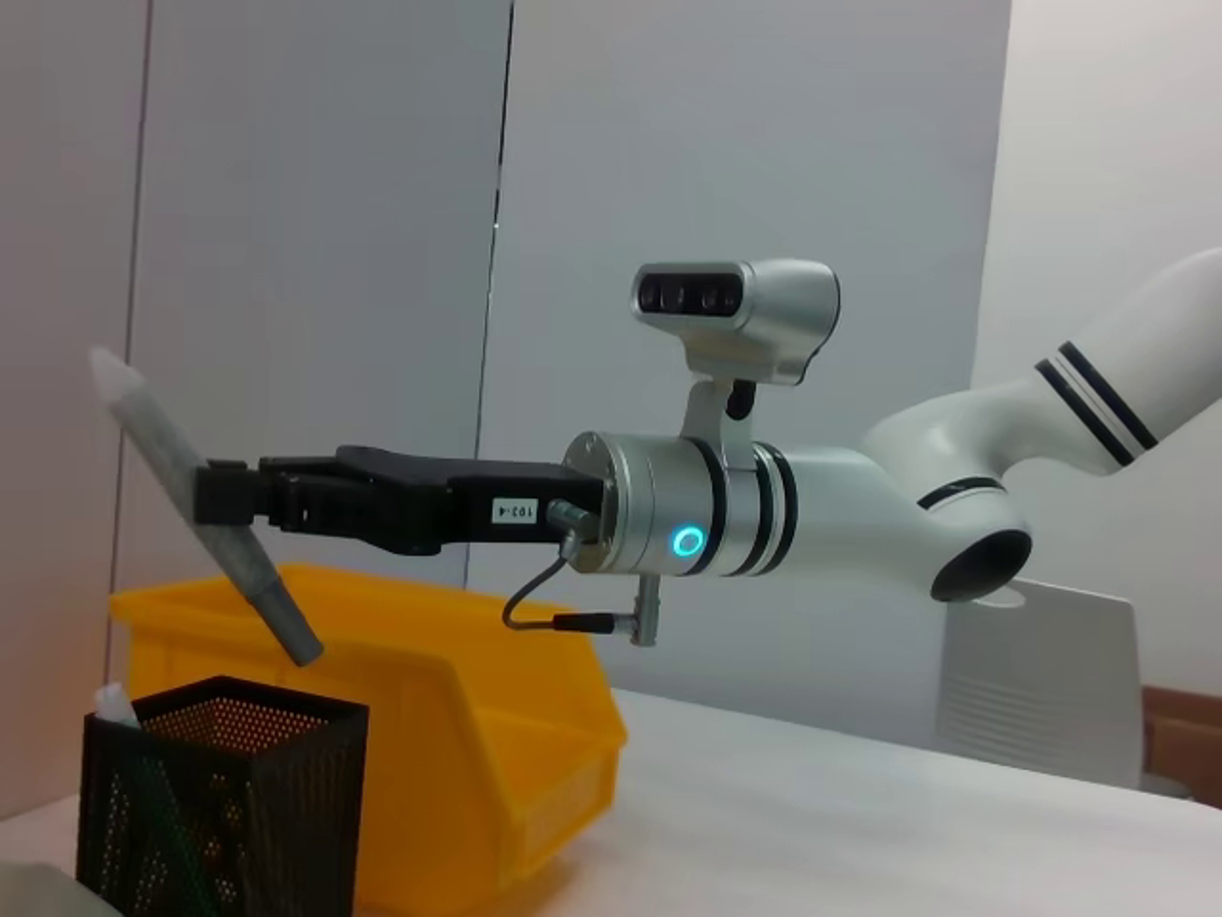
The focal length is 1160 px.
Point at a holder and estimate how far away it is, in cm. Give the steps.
Pixel: (226, 803)
Opposite edges: (80, 791), (362, 806)
Size in the image = √((362 − 80)² + (806 − 791)²) = 282 px
True size ≈ 9.8 cm
Distance = focal length × true size ÷ size in the image = 1160 × 9.8 ÷ 282 = 40.3 cm
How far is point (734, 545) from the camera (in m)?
0.54
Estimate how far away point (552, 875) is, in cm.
57.8
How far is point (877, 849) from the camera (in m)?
0.65
